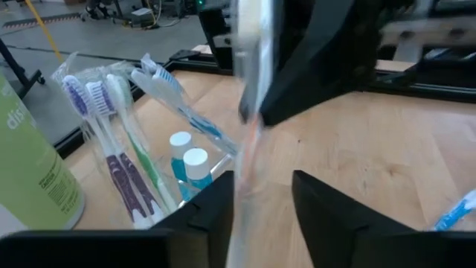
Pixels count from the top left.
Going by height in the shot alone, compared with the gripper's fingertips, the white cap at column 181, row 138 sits higher.
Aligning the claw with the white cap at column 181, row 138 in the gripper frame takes 69 millimeters left and 28 millimeters down.
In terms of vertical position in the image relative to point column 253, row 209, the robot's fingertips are further up.
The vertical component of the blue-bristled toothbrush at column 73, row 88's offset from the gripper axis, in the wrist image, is 32 millimeters up.
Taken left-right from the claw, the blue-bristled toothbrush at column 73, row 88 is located 119 millimeters left.
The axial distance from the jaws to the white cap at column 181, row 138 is 126 millimeters.
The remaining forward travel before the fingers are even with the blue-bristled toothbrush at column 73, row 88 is 60 millimeters.
